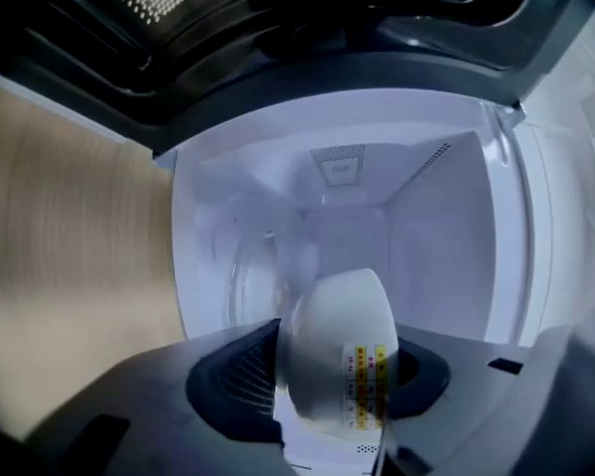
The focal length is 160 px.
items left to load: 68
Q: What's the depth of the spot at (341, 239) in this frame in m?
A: 0.317
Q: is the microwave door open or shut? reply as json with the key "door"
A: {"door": "open"}
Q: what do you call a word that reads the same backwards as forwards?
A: a palindrome
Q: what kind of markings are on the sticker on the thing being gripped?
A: rows of small printed text
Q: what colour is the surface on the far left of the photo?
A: light brown
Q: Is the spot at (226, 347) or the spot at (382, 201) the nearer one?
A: spot at (226, 347)
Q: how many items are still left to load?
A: there are 68 items left to load.
